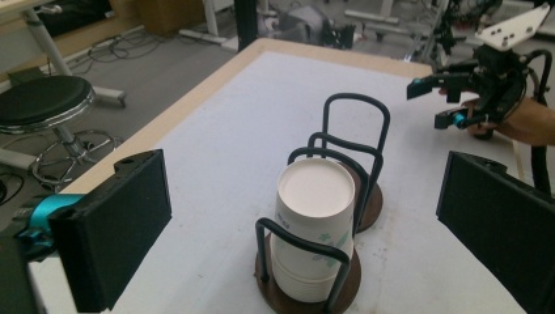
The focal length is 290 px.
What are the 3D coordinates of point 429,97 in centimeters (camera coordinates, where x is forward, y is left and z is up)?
(52.7, -28.4, 11.1)

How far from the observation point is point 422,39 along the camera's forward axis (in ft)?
6.756

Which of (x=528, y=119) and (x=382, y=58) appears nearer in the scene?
(x=528, y=119)

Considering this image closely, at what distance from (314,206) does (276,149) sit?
24.3 centimetres

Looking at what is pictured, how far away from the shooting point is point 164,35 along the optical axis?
7.846 feet

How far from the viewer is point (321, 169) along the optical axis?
216mm

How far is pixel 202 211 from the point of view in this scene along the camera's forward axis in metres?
0.353

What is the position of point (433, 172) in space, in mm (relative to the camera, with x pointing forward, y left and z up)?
(391, -216, -21)

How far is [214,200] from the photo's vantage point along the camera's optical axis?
0.364m

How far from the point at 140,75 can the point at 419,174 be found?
198.5 cm

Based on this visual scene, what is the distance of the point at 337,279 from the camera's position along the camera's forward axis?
0.670 feet

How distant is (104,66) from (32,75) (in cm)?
43.3

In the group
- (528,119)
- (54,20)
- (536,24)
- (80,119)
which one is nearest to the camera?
(536,24)

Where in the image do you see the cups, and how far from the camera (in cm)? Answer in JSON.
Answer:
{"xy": [314, 236], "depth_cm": 19.1}

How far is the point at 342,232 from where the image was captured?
0.203m

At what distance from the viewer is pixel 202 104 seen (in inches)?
20.71

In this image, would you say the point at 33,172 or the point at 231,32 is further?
the point at 231,32

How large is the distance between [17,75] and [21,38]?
336 mm
